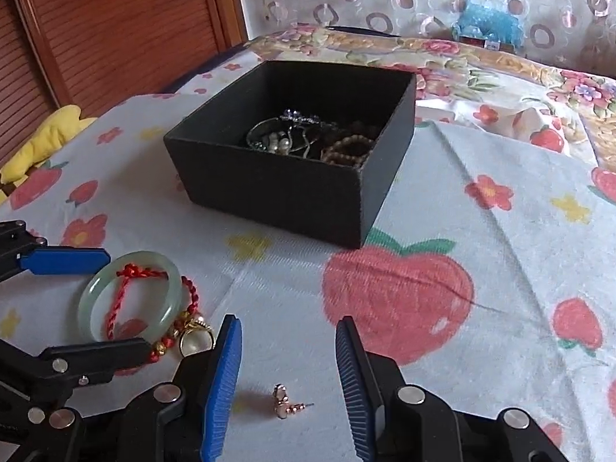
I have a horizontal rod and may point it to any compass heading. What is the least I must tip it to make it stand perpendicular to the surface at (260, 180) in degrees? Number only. 1
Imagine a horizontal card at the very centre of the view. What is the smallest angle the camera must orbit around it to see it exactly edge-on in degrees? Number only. 46
